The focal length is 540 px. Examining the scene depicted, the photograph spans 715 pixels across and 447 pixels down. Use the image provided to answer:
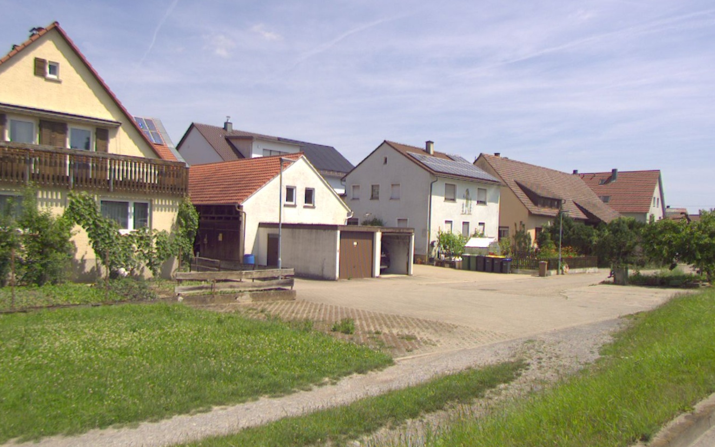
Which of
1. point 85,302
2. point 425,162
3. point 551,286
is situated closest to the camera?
point 85,302

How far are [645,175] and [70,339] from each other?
3378 inches

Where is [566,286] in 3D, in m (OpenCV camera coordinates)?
(9.75, 2.87, 26.01)

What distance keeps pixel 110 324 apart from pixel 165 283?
26.9ft

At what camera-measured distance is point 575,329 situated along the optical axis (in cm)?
1243

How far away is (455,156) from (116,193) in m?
34.7

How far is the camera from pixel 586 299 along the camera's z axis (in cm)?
1987

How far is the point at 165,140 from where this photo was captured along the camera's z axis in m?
41.2

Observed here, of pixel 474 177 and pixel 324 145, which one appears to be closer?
pixel 474 177

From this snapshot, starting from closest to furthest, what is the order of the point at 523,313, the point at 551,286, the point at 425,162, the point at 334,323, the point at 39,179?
the point at 334,323
the point at 523,313
the point at 39,179
the point at 551,286
the point at 425,162

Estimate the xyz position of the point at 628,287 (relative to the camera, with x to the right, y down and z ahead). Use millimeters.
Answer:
(12276, 2837, 25559)

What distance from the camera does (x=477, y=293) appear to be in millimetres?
20597

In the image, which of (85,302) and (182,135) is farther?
(182,135)

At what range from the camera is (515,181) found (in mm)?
55160

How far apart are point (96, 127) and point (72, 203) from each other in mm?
4603

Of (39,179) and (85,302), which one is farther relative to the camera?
(39,179)

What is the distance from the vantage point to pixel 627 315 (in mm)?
15155

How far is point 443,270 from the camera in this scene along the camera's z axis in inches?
1411

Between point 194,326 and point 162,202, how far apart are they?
492 inches

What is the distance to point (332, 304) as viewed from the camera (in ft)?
49.7

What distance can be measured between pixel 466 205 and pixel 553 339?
3389 cm

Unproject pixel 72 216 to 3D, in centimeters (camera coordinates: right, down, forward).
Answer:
(-954, -22, 1724)

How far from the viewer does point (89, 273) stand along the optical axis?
735 inches
